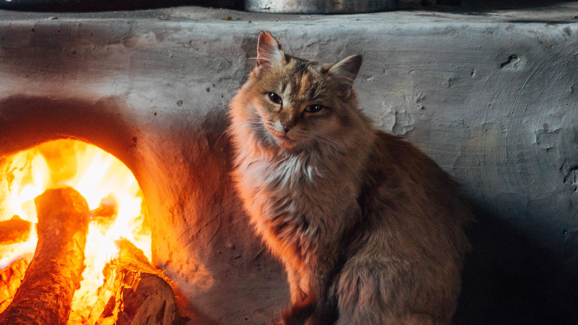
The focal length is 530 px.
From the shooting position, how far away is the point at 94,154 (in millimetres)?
3316

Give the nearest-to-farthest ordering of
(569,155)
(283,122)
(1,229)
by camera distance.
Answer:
(283,122), (569,155), (1,229)

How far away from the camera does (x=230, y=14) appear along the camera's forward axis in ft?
9.11

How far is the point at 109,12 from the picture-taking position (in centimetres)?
269

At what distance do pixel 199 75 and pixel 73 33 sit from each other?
0.61 metres

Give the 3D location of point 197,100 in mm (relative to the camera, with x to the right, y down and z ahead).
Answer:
(-425, -288, 2426)

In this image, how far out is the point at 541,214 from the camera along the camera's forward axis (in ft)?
7.57

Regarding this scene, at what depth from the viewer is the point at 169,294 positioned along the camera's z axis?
7.42 ft

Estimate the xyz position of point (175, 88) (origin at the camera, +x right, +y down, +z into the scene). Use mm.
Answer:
(-530, -346, 2442)

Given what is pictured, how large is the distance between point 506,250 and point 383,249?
0.73 m

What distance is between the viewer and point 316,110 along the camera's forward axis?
192 cm

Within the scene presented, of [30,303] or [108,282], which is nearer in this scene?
[30,303]

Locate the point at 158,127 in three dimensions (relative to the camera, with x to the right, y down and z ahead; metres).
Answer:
(-0.62, -0.17, 2.46)

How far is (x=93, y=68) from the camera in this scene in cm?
244

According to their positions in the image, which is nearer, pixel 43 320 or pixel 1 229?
pixel 43 320

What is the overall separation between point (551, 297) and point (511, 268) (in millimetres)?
206

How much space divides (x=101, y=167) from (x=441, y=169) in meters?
2.11

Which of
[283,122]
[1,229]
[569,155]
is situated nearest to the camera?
[283,122]

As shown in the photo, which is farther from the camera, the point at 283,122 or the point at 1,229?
the point at 1,229

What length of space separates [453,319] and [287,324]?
84cm

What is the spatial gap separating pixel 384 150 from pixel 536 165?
2.33ft

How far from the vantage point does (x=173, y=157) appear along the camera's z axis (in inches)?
98.0

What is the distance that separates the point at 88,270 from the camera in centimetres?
297
